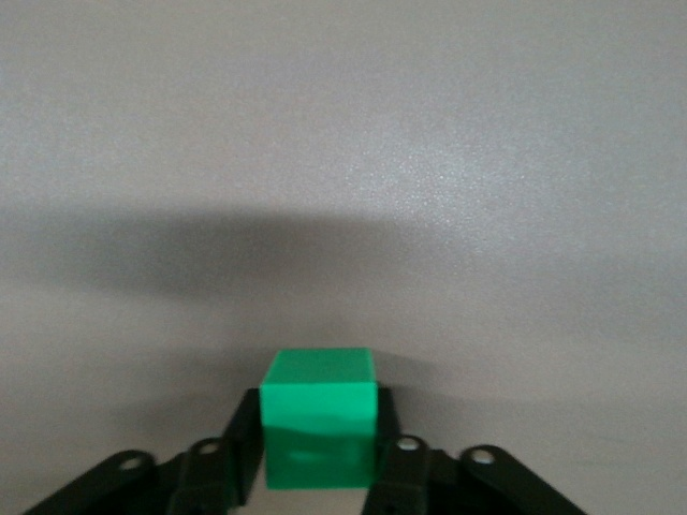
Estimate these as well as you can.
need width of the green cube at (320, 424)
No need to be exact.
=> Around 4 centimeters across.
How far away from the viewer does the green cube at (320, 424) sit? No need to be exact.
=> The camera is 13 centimeters from the green cube at (320, 424).
